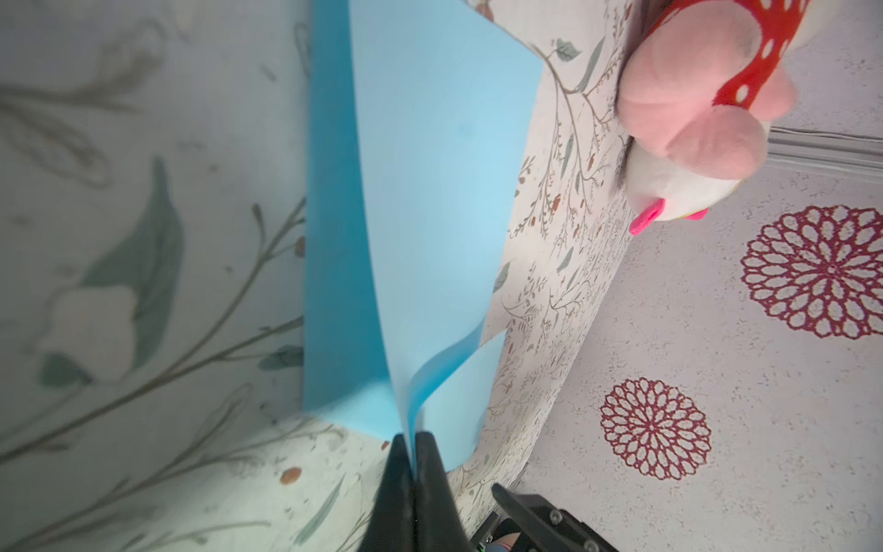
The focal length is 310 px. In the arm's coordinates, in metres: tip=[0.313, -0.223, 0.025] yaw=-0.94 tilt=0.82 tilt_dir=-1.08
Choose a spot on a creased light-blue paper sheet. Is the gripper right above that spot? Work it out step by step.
Creased light-blue paper sheet: at (424, 85)
Going straight down, the gripper lands at: (365, 405)
Gap right in the picture ≈ 0.028 m
Gap up in the picture ≈ 0.090 m
Picture right, in the arm's axes = (cos(yaw), sin(yaw)) = (cos(-0.94), sin(-0.94)) = (0.590, -0.808)
Picture up, in the arm's axes = (-sin(yaw), cos(yaw)) = (0.808, 0.590)
Move = gap right × picture right + gap up × picture up = 0.028 × (0.590, -0.808) + 0.090 × (0.808, 0.590) = (0.089, 0.030) m
Target = tip + move = (0.313, -0.223) + (0.089, 0.030) = (0.402, -0.193) m
Distance to move = √(0.089² + 0.030²) = 0.094 m
Lined up (within 0.02 m)? 0.094 ≥ 0.02, so no
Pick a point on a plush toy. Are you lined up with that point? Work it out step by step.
Plush toy: at (706, 87)
Going straight down, the gripper lands at: (365, 405)
Gap right in the picture ≈ 0.189 m
Gap up in the picture ≈ 0.085 m
Picture right, in the arm's axes = (cos(yaw), sin(yaw)) = (cos(-0.94), sin(-0.94)) = (0.590, -0.808)
Picture up, in the arm's axes = (-sin(yaw), cos(yaw)) = (0.808, 0.590)
Move = gap right × picture right + gap up × picture up = 0.189 × (0.590, -0.808) + 0.085 × (0.808, 0.590) = (0.180, -0.103) m
Target = tip + move = (0.313, -0.223) + (0.180, -0.103) = (0.493, -0.326) m
Distance to move = √(0.180² + (-0.103)²) = 0.207 m
Lined up (within 0.02 m)? 0.207 ≥ 0.02, so no
